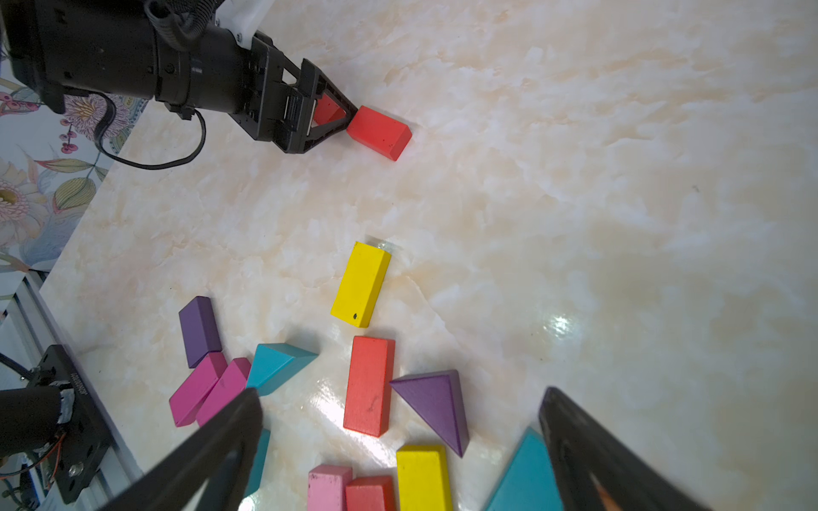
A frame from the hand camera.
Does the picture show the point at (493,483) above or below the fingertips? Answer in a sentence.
In the picture, the point at (493,483) is below the fingertips.
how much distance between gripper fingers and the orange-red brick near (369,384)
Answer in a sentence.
From the end effector fingertips to the orange-red brick near (369,384) it is 121 mm.
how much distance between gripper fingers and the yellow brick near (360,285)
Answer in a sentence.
From the end effector fingertips to the yellow brick near (360,285) it is 141 mm.
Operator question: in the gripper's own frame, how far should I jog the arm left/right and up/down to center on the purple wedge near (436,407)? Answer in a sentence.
The alignment correction needed for the purple wedge near (436,407) in the gripper frame is 21 mm right and 70 mm down.
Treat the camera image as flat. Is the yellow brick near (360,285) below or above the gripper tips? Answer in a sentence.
The yellow brick near (360,285) appears above the gripper tips in the camera image.
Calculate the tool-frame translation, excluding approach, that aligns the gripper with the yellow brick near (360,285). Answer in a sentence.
To line the gripper up with the yellow brick near (360,285) in its own frame, it should move 33 mm left and 42 mm down.
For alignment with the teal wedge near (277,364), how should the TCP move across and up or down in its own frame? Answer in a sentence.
The alignment correction needed for the teal wedge near (277,364) in the gripper's frame is 98 mm left and 92 mm down.
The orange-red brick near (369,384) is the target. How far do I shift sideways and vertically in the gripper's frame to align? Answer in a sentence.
The alignment correction needed for the orange-red brick near (369,384) in the gripper frame is 23 mm left and 88 mm down.
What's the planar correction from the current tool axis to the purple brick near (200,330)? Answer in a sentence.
The alignment correction needed for the purple brick near (200,330) in the tool frame is 200 mm left and 110 mm down.
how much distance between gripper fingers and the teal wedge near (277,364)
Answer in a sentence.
From the end effector fingertips to the teal wedge near (277,364) it is 167 mm.
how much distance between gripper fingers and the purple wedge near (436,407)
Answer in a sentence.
From the end effector fingertips to the purple wedge near (436,407) it is 90 mm.
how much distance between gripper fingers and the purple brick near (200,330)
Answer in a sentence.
From the end effector fingertips to the purple brick near (200,330) it is 276 mm.
